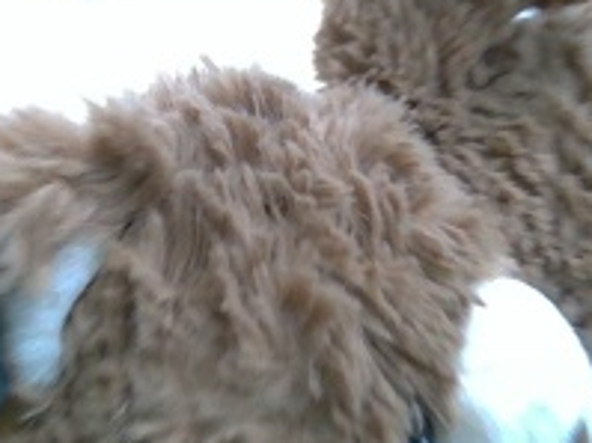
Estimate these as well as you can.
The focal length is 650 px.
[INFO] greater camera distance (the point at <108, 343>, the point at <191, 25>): the point at <191, 25>
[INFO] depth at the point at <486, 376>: 9.1cm
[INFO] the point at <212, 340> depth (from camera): 8.7cm
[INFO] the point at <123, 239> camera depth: 9.0cm
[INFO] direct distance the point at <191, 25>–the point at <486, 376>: 40.7cm
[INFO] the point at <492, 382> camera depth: 9.1cm
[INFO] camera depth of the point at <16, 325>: 8.9cm
